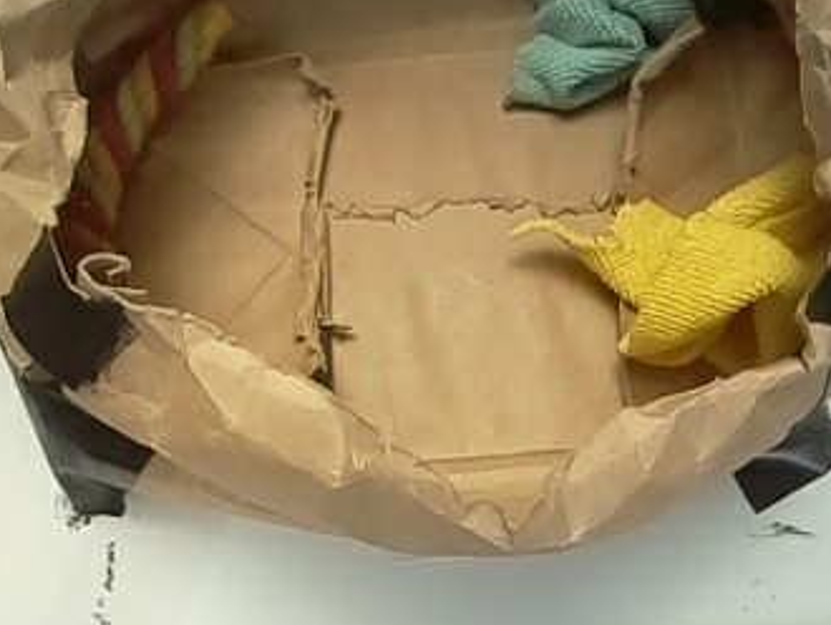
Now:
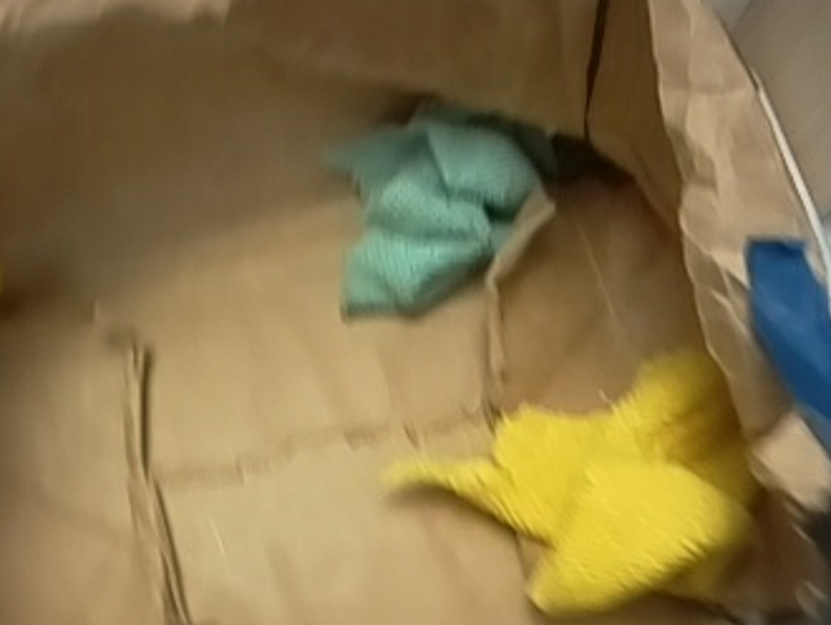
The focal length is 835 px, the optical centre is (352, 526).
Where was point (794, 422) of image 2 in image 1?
out of view
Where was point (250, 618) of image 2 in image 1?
[380, 332]
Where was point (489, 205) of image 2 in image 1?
[647, 25]
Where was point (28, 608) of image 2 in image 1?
[205, 291]
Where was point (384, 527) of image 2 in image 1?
[505, 281]
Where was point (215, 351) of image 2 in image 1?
[392, 117]
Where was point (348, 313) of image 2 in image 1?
[509, 105]
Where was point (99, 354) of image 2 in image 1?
[298, 104]
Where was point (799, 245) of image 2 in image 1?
out of view
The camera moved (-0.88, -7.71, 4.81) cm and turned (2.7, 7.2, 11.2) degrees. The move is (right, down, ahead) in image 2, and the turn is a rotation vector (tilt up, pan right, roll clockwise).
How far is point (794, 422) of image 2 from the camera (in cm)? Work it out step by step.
Match in image 1: out of view, so can't triangulate
Depth ≈ 15.0 cm
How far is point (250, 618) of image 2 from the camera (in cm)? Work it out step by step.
Match in image 1: (380, 332)
Lens distortion: small
Corrected for the turn = (380, 332) rotated by (-2.7, -7.2, -11.2) degrees = (241, 380)
Parallax in y = 380 − 618 = -238 px
Pixels from centre = 380 − 526 = -146 px
Depth = (focal length × move down − pixels from centre × move ahead) ÷ parallax = (835 × (-7.71) − (-146) × 4.81) ÷ (-238) = (-6437.85 − (-702.26)) ÷ (-238) = -5735.59 ÷ (-238) = 24.1 cm
